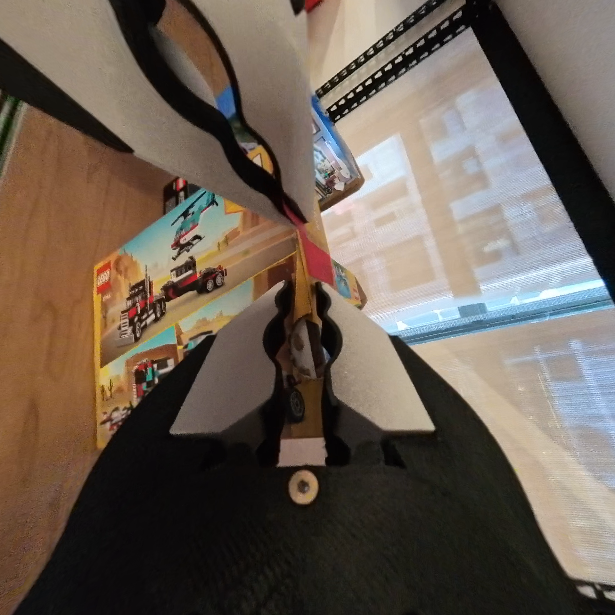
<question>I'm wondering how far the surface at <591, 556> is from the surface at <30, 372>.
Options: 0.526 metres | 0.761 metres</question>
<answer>0.761 metres</answer>
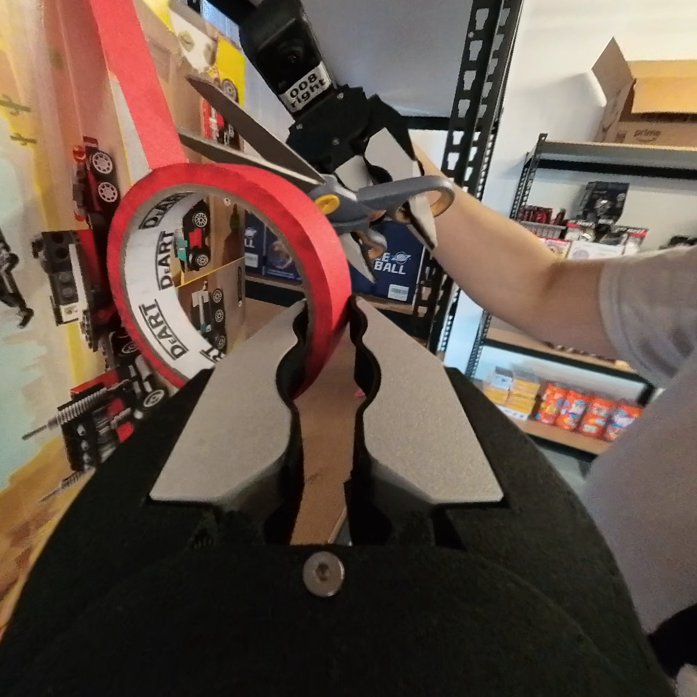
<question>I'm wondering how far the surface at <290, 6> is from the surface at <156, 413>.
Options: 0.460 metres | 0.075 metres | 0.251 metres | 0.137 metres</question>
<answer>0.251 metres</answer>
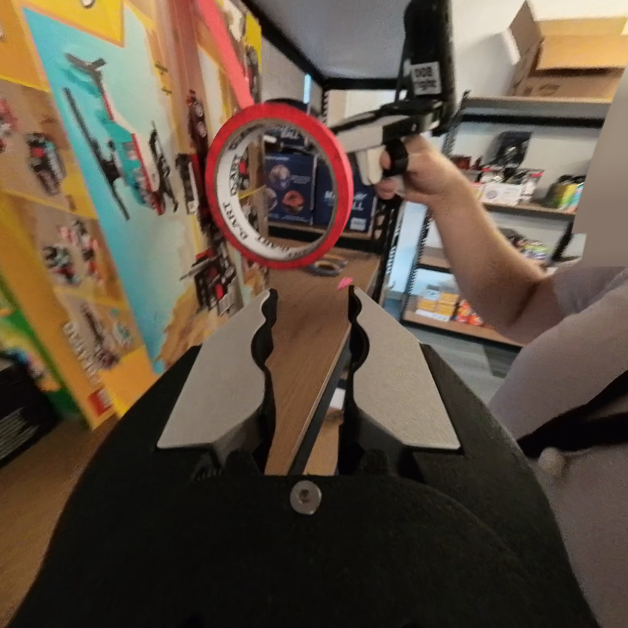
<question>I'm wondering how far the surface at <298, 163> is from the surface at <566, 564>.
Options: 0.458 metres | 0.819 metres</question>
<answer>0.819 metres</answer>
